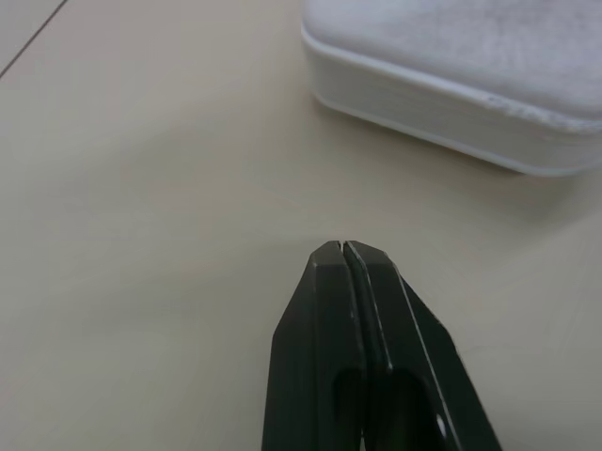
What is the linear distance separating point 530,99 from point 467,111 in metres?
0.014

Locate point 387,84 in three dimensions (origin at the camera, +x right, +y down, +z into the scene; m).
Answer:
(0.023, -0.038, 0.098)

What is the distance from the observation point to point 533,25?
0.086 metres

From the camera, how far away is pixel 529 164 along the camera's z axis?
99 millimetres

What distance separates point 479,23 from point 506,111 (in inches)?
0.92

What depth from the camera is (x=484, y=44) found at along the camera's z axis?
0.284 feet

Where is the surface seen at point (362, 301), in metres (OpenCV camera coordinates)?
(0.011, 0.013, 0.066)

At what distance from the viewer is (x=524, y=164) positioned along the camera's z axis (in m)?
0.099

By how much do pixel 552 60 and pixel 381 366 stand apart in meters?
0.078

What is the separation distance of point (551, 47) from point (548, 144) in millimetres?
22

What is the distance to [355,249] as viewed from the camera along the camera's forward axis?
81mm

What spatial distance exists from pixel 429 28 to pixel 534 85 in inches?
1.12

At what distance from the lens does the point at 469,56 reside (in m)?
0.086

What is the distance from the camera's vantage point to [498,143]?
0.097m

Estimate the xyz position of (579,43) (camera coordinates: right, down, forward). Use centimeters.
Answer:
(6.3, -4.1, 8.2)

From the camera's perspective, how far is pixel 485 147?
101 millimetres

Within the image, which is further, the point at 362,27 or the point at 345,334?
the point at 362,27

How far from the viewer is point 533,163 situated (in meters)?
0.097

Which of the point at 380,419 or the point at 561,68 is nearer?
the point at 380,419
